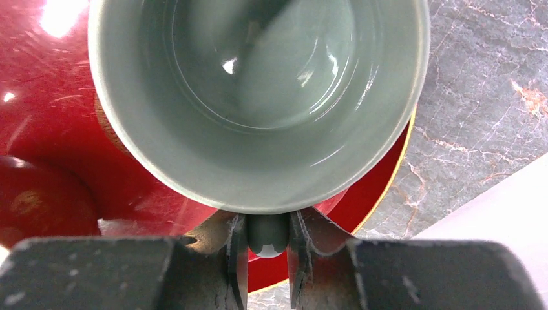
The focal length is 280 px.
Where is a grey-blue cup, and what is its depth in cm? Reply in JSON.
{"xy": [259, 92], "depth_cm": 13.9}
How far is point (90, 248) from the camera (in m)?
0.033
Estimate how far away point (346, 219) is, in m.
0.191
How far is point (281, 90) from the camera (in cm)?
13.8
